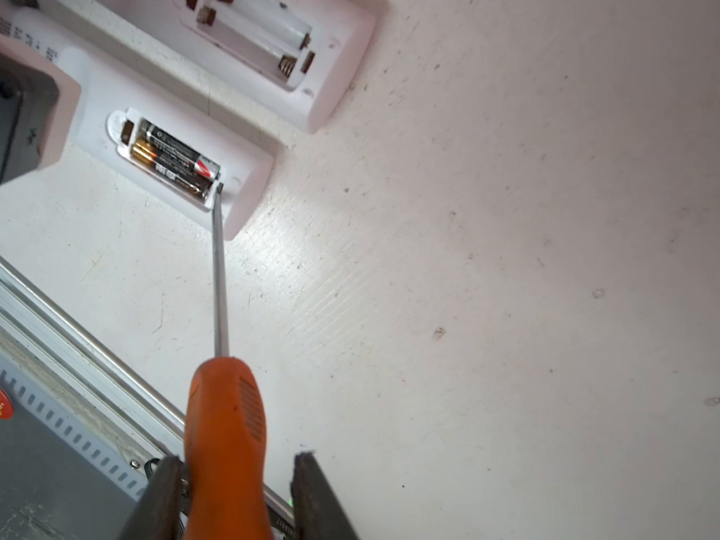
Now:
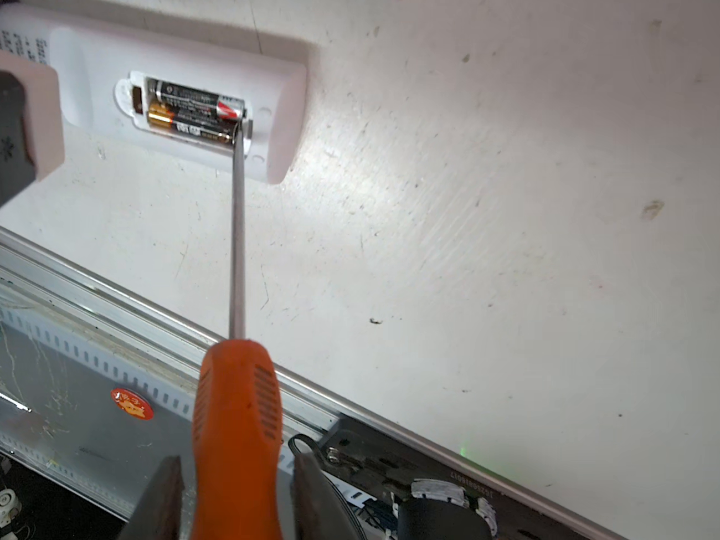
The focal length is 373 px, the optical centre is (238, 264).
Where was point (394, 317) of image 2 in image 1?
[261, 368]
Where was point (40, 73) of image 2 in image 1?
moved
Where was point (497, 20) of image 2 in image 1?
[369, 173]
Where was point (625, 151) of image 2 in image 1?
[428, 288]
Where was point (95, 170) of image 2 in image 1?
hidden
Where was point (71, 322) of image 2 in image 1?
out of view
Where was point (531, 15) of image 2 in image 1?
[388, 179]
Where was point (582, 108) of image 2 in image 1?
[408, 251]
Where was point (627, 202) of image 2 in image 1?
[426, 323]
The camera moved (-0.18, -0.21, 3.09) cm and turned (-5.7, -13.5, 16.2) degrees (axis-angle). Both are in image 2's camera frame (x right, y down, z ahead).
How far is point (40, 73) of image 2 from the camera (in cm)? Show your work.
Same point in image 1: it moved, so can't triangulate
Depth ≈ 10.5 cm
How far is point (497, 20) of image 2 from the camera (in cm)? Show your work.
Same point in image 1: (369, 173)
Lens distortion: small, but non-square pixels can throw off triangulation
Depth ≈ 12.9 cm
